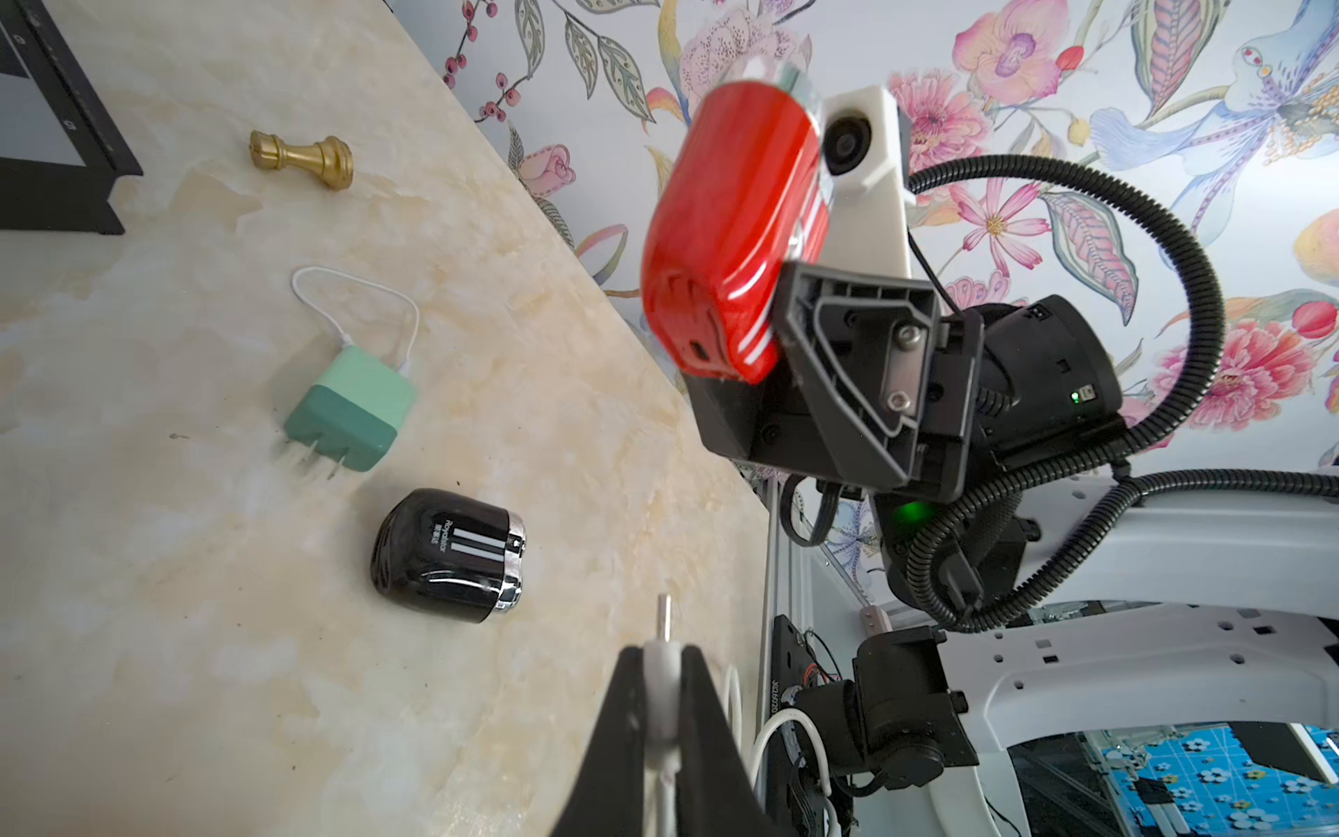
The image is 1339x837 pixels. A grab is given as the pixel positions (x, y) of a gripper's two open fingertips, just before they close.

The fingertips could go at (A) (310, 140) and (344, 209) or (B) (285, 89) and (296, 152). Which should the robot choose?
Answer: A

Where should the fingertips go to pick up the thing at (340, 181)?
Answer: [[298, 141], [303, 189]]

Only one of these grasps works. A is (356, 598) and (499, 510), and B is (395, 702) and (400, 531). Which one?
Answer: A

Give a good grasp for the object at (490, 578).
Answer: [[414, 661], [451, 481]]

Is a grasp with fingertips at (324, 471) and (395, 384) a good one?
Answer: Yes

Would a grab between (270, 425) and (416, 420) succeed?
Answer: Yes

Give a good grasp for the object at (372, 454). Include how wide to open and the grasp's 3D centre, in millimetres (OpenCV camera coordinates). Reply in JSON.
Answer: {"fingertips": [[282, 381], [404, 449]], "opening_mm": 62, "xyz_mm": [-162, 4, 242]}

